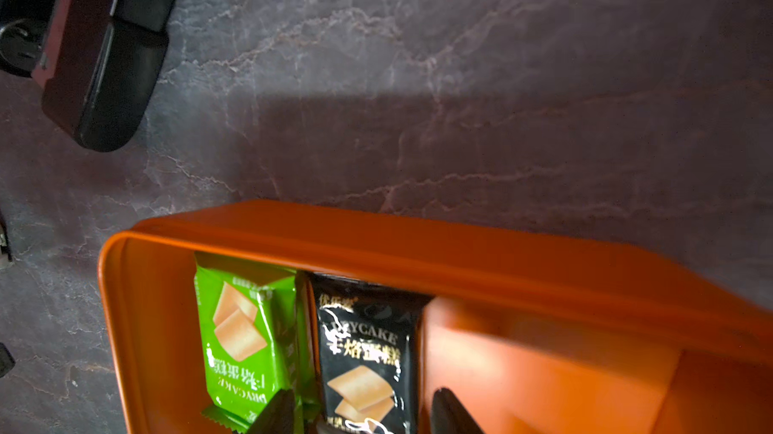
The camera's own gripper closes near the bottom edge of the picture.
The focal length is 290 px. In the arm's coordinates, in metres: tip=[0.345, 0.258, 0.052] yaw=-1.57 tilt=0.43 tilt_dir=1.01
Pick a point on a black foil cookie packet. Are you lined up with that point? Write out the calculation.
Black foil cookie packet: at (365, 344)
Where the gripper would land: (379, 370)
Offset right in the image ≈ -0.006 m
Offset up in the image ≈ 0.009 m
Image right, in the arm's axes = (cos(yaw), sin(yaw)) = (cos(-1.57), sin(-1.57)) = (0.001, -1.000)
Image up, in the arm's axes = (-sin(yaw), cos(yaw)) = (1.000, 0.001)
Move = offset right · image right + offset up · image up = -0.006 · (0.001, -1.000) + 0.009 · (1.000, 0.001) = (0.009, 0.006) m
Goal = tip + move = (0.345, 0.258) + (0.009, 0.006) = (0.354, 0.264) m
Length of the move = √(0.009² + 0.006²) = 0.011 m
Lined up (within 0.02 m)? 0.011 < 0.02, so yes
